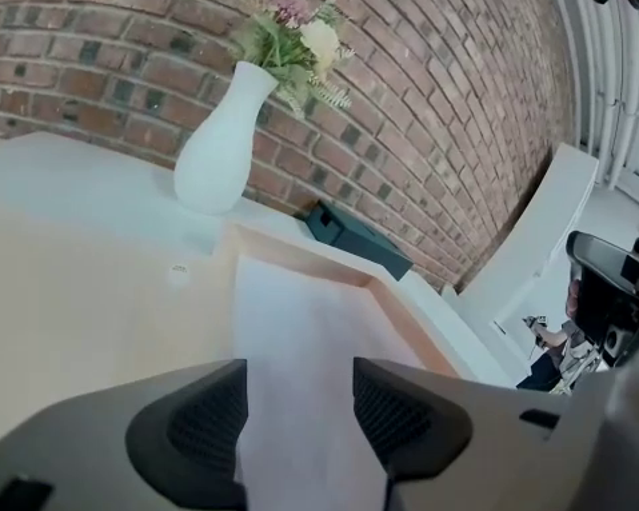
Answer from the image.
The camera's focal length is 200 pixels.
the spot at [274, 188] vs the spot at [171, 176] closest	spot at [171, 176]
depth reading for the spot at [176, 92] (millimetres)	252
the spot at [431, 232] depth estimate (millimetres)	760
the spot at [119, 230] observed depth (millimetres)	155
farther from camera (the spot at [376, 188] vs the spot at [199, 119])	spot at [376, 188]
line length the spot at [171, 176] to the spot at [274, 188] (millimetres)	217
